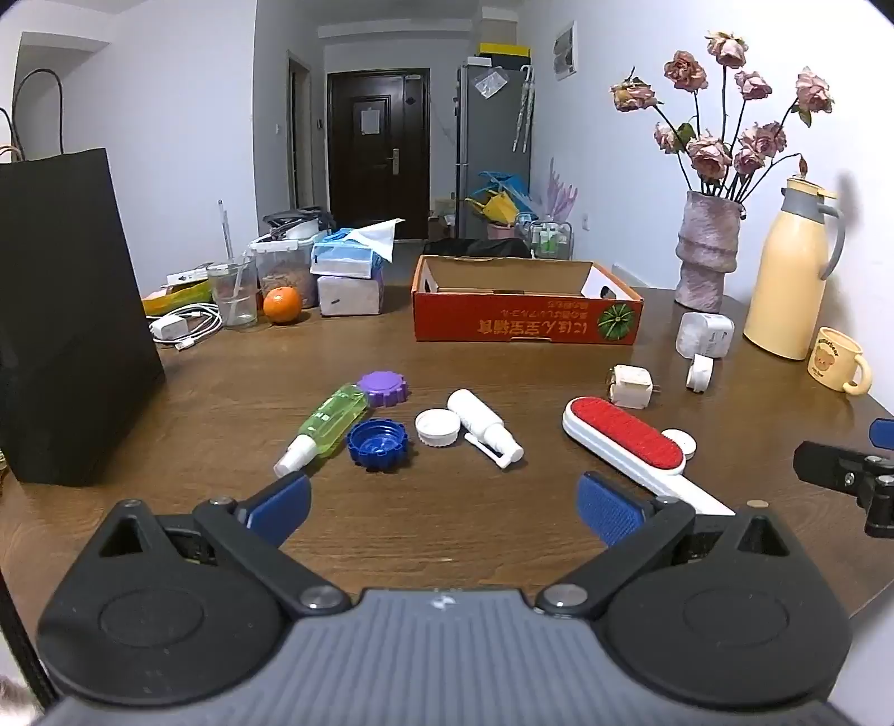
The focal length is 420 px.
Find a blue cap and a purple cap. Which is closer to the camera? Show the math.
Blue cap: at (377, 442), depth ≈ 37.4 cm
Purple cap: at (386, 389), depth ≈ 43.8 cm
Comparison: 37.4 < 43.8
Answer: blue cap
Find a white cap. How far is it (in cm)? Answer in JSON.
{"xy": [302, 449], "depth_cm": 33.8}
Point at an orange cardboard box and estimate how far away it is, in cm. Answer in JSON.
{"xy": [464, 298], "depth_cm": 54.8}
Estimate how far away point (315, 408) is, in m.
0.44
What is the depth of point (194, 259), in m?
2.61
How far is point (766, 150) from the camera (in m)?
0.49
